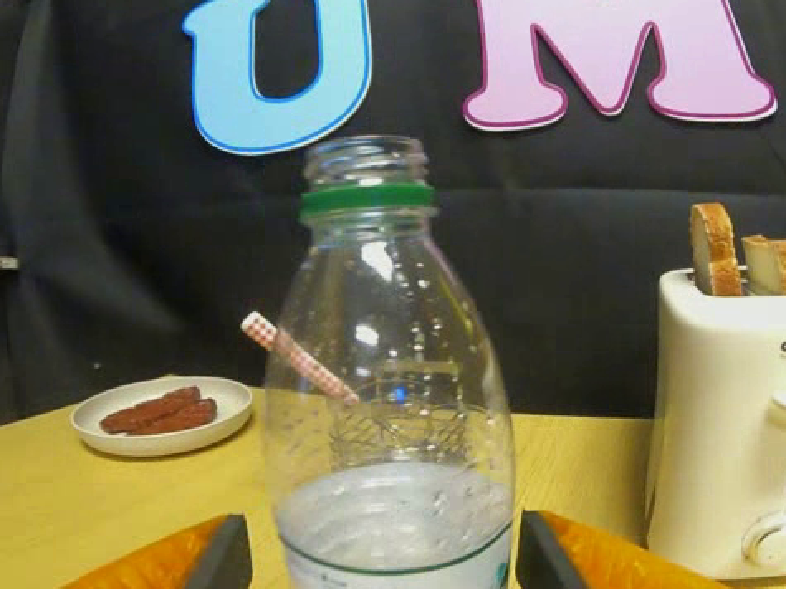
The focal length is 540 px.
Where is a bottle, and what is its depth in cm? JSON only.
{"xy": [389, 414], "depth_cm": 11.3}
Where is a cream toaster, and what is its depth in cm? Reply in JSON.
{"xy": [778, 364], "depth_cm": 18.0}
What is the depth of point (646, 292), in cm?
52.2
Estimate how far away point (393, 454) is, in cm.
11.2
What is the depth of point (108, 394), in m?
0.551
